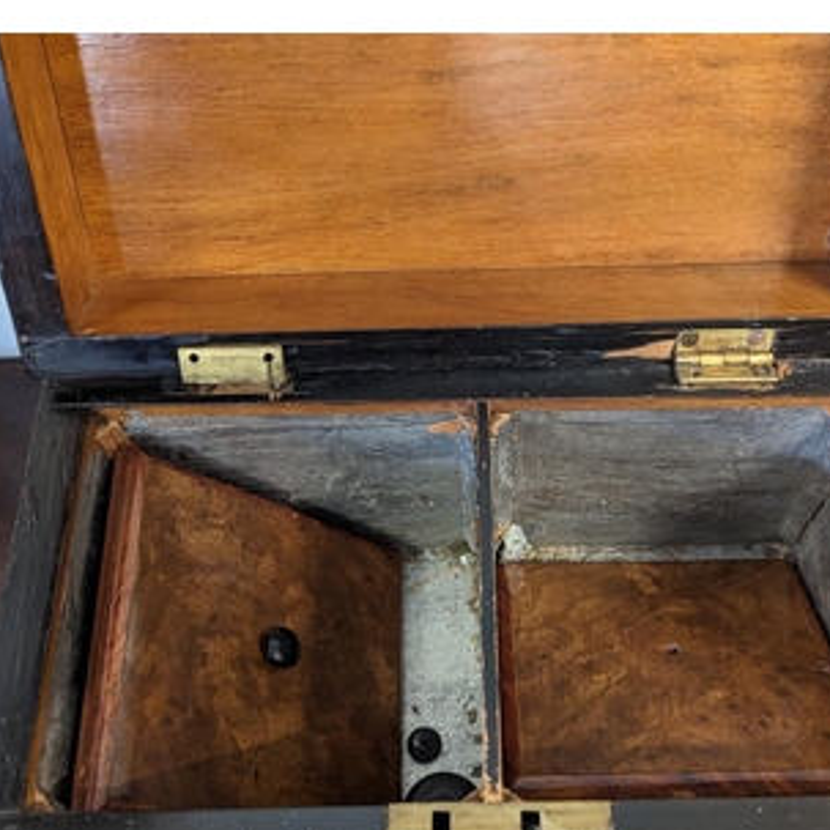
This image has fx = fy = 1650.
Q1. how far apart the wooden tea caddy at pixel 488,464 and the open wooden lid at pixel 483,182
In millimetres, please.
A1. About 66mm, straight-line.

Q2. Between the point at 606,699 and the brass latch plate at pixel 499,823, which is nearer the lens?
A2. The closer one is the brass latch plate at pixel 499,823.

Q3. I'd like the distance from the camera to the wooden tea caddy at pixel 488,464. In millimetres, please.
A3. Around 386mm.

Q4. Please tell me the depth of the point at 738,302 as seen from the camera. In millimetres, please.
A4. It's roughly 385mm from the lens.

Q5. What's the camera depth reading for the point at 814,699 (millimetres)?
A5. Roughly 425mm.

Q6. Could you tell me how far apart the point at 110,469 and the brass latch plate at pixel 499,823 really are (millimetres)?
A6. About 129mm, straight-line.

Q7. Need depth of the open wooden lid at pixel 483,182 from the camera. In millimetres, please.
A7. Roughly 385mm from the viewpoint.

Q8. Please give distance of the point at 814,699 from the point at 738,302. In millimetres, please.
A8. I get 107mm.

